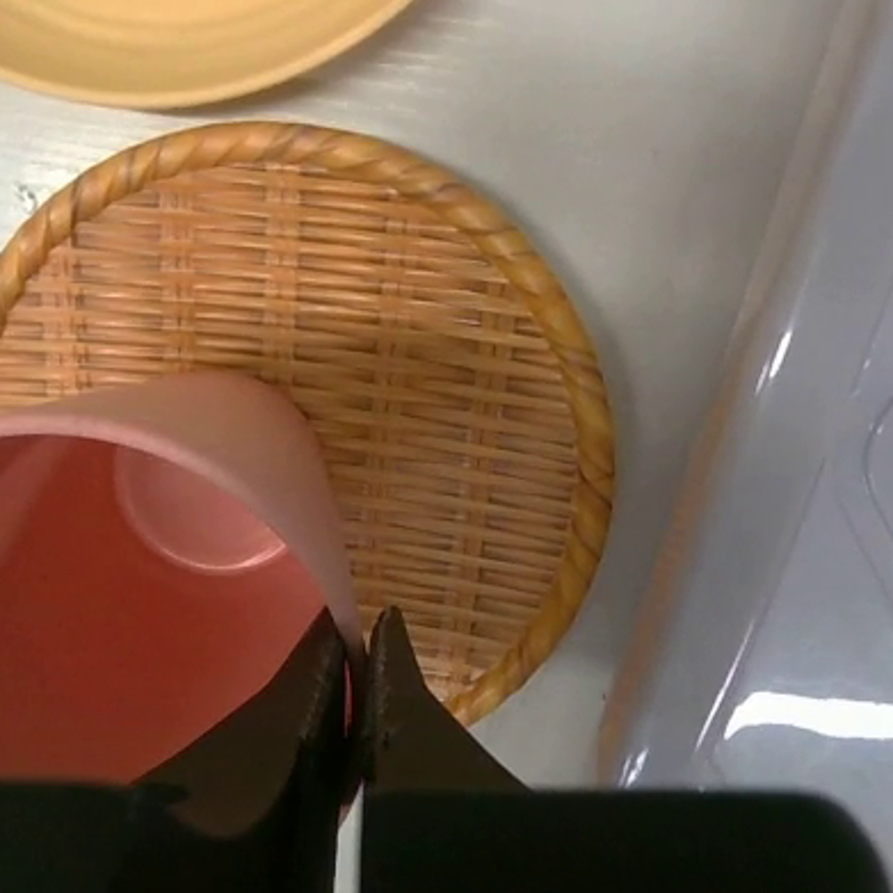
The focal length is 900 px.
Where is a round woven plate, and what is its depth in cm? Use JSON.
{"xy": [421, 352], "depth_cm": 23.4}
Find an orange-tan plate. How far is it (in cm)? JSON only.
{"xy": [147, 10], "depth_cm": 21.7}
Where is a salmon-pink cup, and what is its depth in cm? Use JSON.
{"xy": [55, 604], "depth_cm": 19.4}
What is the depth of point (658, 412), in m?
0.245
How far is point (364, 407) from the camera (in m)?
0.243
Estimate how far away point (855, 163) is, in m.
0.218
